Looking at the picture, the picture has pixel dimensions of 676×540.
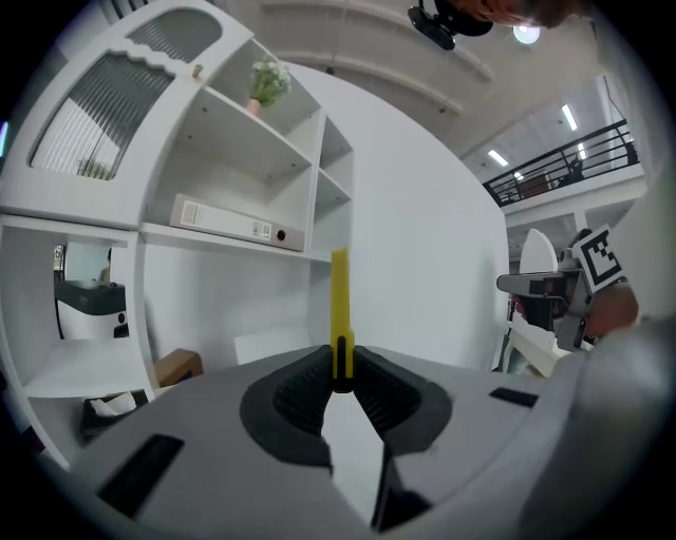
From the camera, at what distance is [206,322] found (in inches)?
29.26

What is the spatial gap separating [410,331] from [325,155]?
3.996ft

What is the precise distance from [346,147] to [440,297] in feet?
3.818

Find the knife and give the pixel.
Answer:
(341, 300)

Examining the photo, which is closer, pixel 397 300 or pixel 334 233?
pixel 334 233

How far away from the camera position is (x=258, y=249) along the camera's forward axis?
33.5cm

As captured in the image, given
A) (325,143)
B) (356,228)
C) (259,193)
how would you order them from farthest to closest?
1. (356,228)
2. (325,143)
3. (259,193)

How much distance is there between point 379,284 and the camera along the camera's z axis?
37.91 inches

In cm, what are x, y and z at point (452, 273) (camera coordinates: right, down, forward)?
(87.9, 4.5, 109.4)

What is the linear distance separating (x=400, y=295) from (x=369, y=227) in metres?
0.484

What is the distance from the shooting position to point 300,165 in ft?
1.557

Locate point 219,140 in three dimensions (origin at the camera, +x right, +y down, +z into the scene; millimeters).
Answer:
(-344, -364, 315)

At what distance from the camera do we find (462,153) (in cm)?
321.3

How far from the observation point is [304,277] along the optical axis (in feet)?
2.933

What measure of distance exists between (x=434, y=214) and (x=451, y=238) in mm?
244

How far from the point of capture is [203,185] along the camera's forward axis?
0.372m

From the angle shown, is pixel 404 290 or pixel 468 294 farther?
pixel 468 294

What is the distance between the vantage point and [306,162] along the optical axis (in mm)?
466
